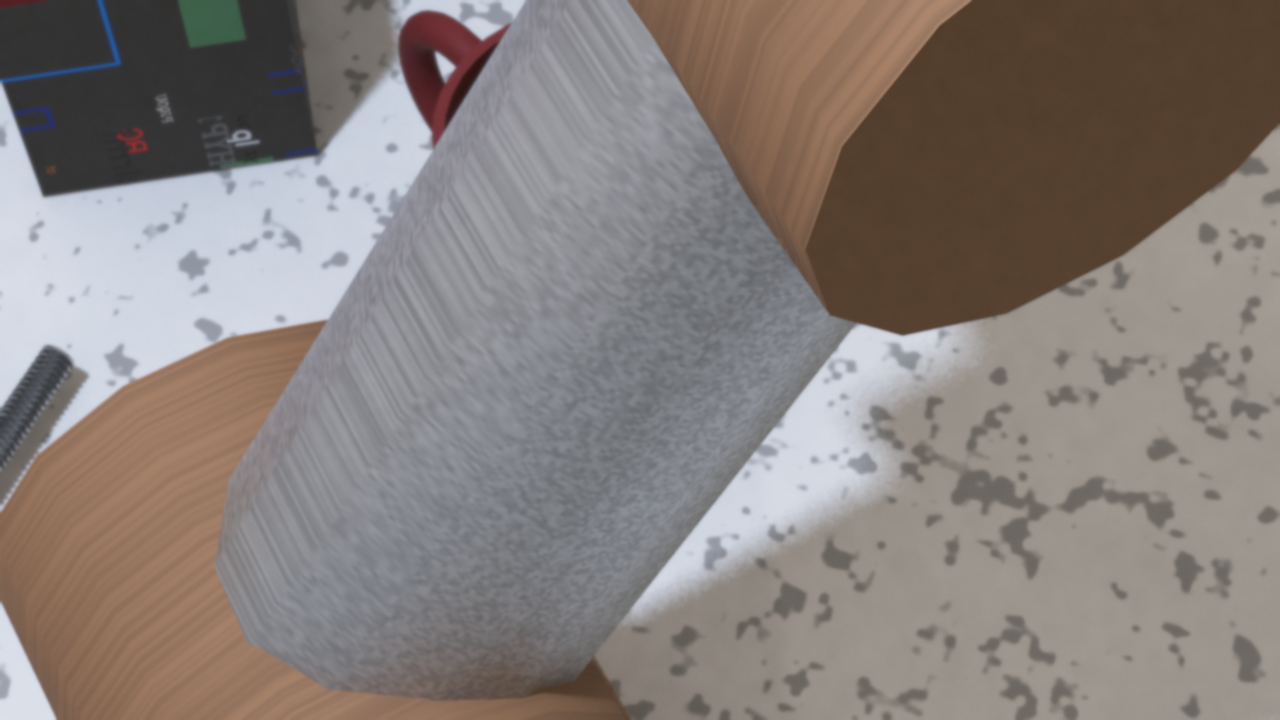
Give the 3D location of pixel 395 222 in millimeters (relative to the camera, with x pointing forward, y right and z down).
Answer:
(454, -41, -23)

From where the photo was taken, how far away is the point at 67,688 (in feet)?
1.663

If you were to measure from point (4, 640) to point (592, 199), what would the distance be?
333 millimetres

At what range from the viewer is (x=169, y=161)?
29.71 inches

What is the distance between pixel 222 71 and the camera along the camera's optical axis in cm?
72.5

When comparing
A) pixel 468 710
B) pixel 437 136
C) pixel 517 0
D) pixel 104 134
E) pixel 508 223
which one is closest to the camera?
pixel 508 223

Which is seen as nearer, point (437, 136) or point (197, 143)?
point (437, 136)

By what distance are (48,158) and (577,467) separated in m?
0.350

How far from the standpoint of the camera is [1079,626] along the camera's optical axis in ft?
2.254

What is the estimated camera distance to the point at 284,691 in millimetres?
476

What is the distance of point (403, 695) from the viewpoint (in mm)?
475

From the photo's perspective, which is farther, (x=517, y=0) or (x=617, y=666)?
(x=517, y=0)

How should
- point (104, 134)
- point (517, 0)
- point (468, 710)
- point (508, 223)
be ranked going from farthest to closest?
point (517, 0)
point (104, 134)
point (468, 710)
point (508, 223)

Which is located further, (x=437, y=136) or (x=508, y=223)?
(x=437, y=136)

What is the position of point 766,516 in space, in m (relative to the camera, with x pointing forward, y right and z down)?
(0.704, 0.033, 0.041)

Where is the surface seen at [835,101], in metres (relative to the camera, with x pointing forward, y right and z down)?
(0.354, 0.026, -0.034)

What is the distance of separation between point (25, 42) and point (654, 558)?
306 mm

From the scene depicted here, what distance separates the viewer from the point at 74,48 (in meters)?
0.705

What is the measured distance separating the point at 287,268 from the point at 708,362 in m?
0.341

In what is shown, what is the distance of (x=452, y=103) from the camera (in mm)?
674

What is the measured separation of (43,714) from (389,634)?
242mm

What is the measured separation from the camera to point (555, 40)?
16.20 inches

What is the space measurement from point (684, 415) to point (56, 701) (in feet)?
0.521
